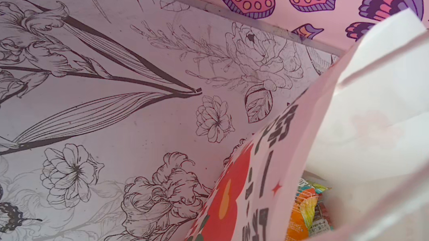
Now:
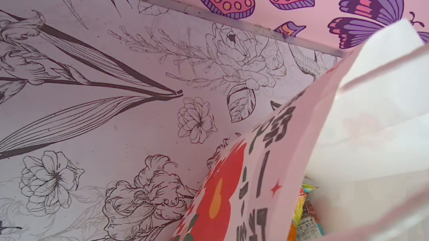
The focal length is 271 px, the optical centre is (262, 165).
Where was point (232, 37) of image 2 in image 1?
[251, 37]
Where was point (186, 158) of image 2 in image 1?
[203, 157]
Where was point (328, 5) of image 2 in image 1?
[348, 9]
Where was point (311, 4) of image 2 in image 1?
[331, 7]
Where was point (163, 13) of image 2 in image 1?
[184, 10]
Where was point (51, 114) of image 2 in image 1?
[73, 107]
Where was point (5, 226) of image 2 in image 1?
[25, 217]
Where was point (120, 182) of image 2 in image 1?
[139, 178]
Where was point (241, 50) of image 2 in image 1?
[259, 50]
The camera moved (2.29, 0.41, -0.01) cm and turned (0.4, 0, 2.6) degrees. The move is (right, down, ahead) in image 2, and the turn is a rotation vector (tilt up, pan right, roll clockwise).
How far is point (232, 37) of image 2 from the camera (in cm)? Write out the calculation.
Match in image 1: (251, 37)
Lens distortion: small, but non-square pixels can throw off triangulation
Estimated depth ~ 44.3 cm
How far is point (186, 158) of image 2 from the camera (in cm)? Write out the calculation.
Match in image 1: (203, 157)
Lens distortion: small
Without the rotation = (203, 157) rotated by (-0.4, 0, -2.6) degrees = (203, 162)
Parallax in x = 203 - 186 = 17 px
Pixels from centre = 203 - 262 = -59 px
Depth = (focal length * move right - pixels from centre * move ahead) / parallax = (271 * 2.29 - (-59) * (-0.01)) / 17 = (620.59 - 0.59) / 17 = 620 / 17 = 36.5 cm
